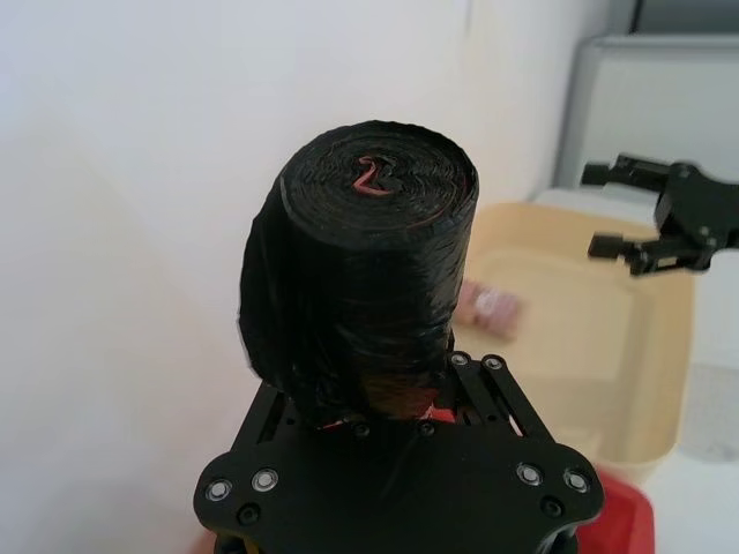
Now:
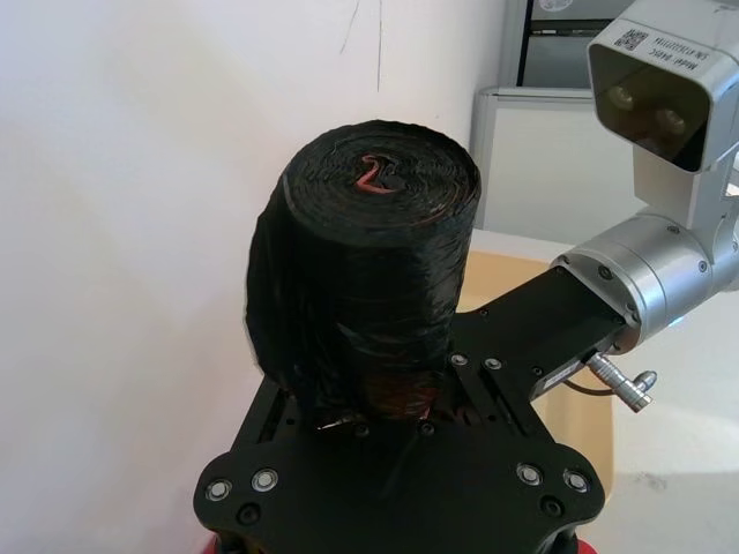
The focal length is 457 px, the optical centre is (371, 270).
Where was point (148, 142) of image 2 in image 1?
[241, 68]
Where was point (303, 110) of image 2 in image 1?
[386, 48]
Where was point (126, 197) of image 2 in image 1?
[221, 118]
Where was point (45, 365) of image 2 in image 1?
[154, 253]
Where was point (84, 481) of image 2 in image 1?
[181, 356]
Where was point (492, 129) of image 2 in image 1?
[594, 83]
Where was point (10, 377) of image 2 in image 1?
[129, 258]
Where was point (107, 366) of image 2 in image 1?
[201, 264]
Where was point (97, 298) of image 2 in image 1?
[195, 204]
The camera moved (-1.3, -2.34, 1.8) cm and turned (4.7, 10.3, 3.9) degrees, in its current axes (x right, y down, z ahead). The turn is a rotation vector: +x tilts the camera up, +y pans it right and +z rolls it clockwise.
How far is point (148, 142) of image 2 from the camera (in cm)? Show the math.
In image 1: (241, 68)
Lens distortion: small
Corrected for the turn = (241, 68) rotated by (-4.7, -10.3, -3.9) degrees = (139, 111)
Shift in y = 111 - 142 = -31 px
Pixels from centre = 111 - 270 = -159 px
Depth = (focal length * move down - pixels from centre * move ahead) / shift = (457 * (-2.34) - (-159) * 1.8) / (-31) = (-1069.38 - (-286.2)) / (-31) = -783.18 / (-31) = 25.3 cm
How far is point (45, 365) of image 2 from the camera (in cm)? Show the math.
In image 1: (154, 253)
Lens distortion: small
Corrected for the turn = (154, 253) rotated by (-4.7, -10.3, -3.9) degrees = (43, 310)
Shift in y = 310 - 365 = -55 px
Pixels from centre = 310 - 270 = 40 px
Depth = (focal length * move down - pixels from centre * move ahead) / shift = (457 * (-2.34) - 40 * 1.8) / (-55) = (-1069.38 - 72) / (-55) = -1141.38 / (-55) = 20.8 cm
